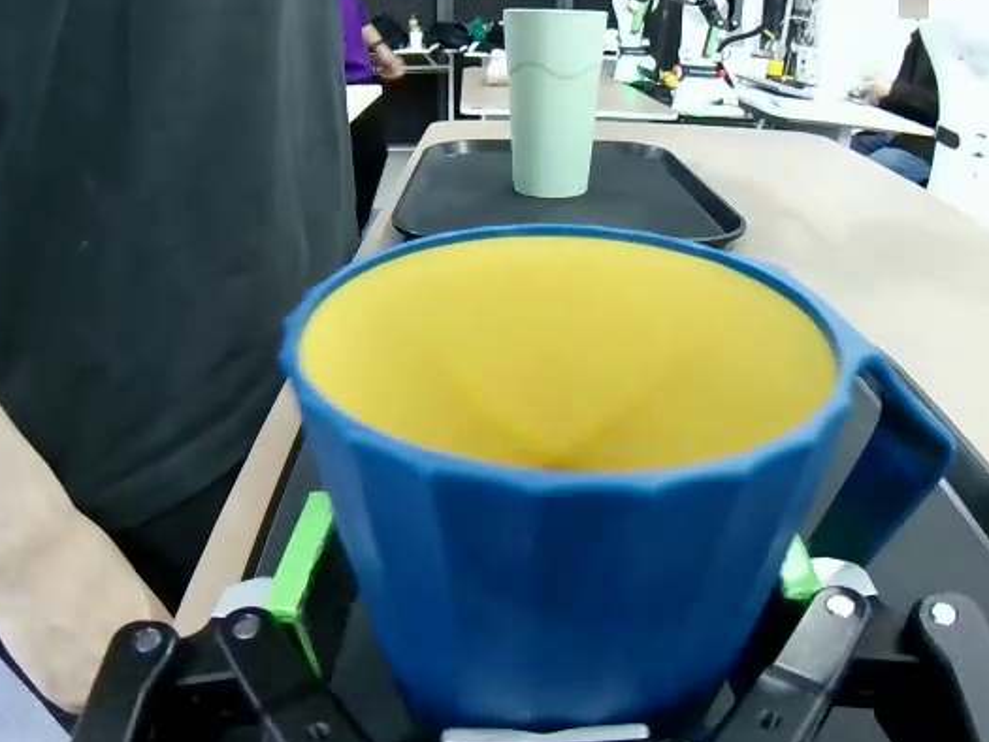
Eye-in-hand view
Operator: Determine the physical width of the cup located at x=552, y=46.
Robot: 71 millimeters
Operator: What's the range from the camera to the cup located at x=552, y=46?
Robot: 515 millimeters
